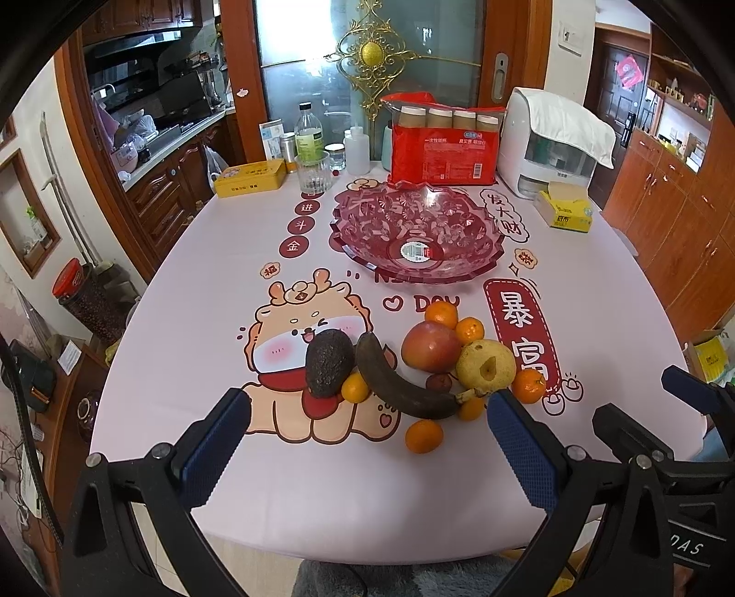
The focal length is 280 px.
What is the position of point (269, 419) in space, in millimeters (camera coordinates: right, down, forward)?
(-115, 129, 306)

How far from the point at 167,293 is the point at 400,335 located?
0.429 meters

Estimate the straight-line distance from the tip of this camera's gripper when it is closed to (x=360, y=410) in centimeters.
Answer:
20.0

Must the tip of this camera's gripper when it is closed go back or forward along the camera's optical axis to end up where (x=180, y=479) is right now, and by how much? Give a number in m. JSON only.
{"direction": "back", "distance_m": 0.073}

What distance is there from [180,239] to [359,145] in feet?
1.592

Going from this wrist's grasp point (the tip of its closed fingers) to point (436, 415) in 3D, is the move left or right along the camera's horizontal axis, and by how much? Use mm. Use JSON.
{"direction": "right", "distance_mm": 77}

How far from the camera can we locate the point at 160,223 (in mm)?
1190

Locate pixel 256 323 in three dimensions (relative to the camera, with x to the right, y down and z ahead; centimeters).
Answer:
(-16.0, 1.7, 39.2)

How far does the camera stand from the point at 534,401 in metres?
0.288

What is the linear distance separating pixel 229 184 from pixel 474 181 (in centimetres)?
63.2

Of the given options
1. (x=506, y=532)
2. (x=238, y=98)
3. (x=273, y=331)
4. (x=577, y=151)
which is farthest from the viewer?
(x=238, y=98)

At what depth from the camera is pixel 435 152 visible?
55.6 cm

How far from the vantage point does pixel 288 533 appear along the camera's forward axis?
22.4 centimetres

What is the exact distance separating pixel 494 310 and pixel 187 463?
42.1 cm

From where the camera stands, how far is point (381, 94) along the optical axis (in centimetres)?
60.2

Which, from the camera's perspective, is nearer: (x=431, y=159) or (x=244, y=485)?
(x=244, y=485)

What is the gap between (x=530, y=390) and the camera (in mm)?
287

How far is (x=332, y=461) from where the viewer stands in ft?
0.909

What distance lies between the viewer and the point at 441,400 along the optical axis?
28.2cm

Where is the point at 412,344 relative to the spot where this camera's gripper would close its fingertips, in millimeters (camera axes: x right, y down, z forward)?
(53, 2, 183)

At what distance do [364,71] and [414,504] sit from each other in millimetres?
890

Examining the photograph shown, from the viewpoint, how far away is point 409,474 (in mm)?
267

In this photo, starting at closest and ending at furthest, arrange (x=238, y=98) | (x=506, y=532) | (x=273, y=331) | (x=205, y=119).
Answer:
(x=506, y=532) < (x=273, y=331) < (x=238, y=98) < (x=205, y=119)

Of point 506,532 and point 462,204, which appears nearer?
point 506,532

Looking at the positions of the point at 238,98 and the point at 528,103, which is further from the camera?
the point at 238,98

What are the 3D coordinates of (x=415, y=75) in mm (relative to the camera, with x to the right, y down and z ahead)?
(134, -631, 548)

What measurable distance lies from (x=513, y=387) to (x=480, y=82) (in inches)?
30.08
